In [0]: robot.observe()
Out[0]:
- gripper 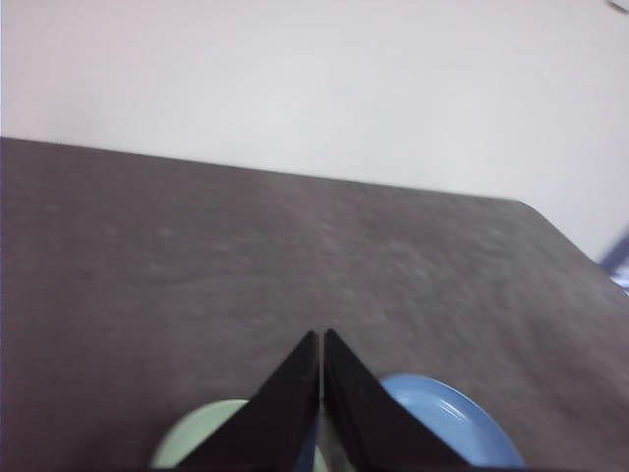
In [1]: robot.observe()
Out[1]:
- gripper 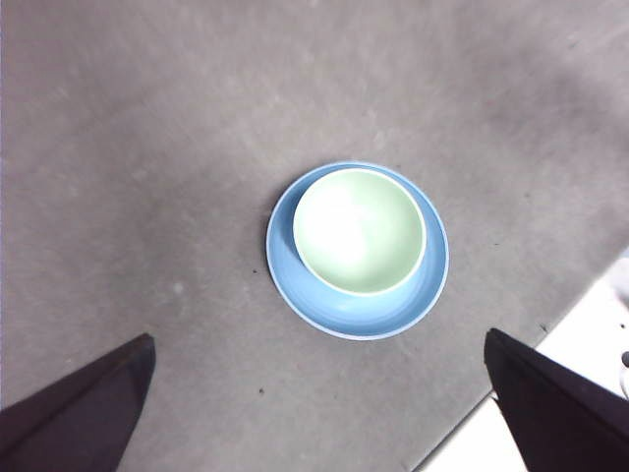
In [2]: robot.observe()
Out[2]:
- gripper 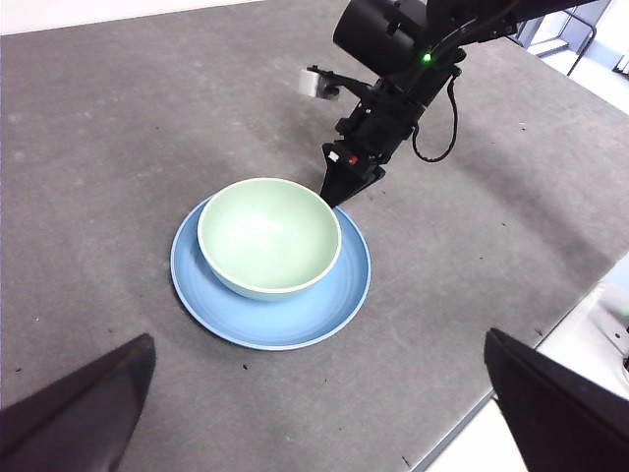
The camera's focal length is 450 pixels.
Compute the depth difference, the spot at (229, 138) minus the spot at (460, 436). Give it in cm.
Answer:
The spot at (229, 138) is more remote from the camera than the spot at (460, 436) by 20.5 cm.
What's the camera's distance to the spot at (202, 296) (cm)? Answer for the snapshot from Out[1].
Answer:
From where the picture was taken, the spot at (202, 296) is about 46.7 cm away.
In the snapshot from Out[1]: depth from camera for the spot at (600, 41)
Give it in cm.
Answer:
The distance from the camera to the spot at (600, 41) is 64.9 cm.
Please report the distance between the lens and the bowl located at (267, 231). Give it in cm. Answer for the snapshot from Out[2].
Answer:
The camera is separated from the bowl located at (267, 231) by 49.1 cm.
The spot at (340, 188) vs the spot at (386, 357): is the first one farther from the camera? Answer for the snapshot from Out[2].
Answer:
yes
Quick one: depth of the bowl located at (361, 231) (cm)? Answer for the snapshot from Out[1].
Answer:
The depth of the bowl located at (361, 231) is 50.1 cm.
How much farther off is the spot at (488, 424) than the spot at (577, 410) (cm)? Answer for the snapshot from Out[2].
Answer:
Depth-wise, the spot at (488, 424) exceeds the spot at (577, 410) by 32.8 cm.
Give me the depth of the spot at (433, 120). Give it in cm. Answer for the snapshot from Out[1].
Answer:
From the lens, the spot at (433, 120) is about 57.3 cm away.
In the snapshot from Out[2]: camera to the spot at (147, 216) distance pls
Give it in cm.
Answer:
The photo places the spot at (147, 216) at a depth of 49.3 cm.
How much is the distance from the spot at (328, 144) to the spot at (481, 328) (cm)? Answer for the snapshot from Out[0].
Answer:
The actual distance between the spot at (328, 144) and the spot at (481, 328) is close to 42.8 cm.
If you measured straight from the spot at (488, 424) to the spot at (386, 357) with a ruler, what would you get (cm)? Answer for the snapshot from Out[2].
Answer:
The estimated distance from the spot at (386, 357) to the spot at (488, 424) is 10.8 cm.
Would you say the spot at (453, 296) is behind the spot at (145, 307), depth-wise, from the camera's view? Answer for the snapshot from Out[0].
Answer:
yes
